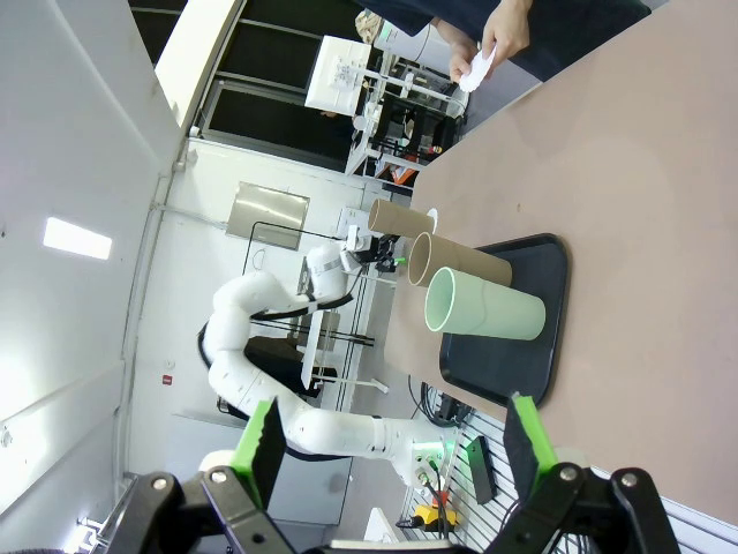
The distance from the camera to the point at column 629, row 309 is 42 cm.
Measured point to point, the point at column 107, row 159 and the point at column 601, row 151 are 318 cm apart.
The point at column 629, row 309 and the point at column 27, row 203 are 252 cm apart.
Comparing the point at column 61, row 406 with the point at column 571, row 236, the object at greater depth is the point at column 61, row 406.
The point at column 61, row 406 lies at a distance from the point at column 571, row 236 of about 320 cm.
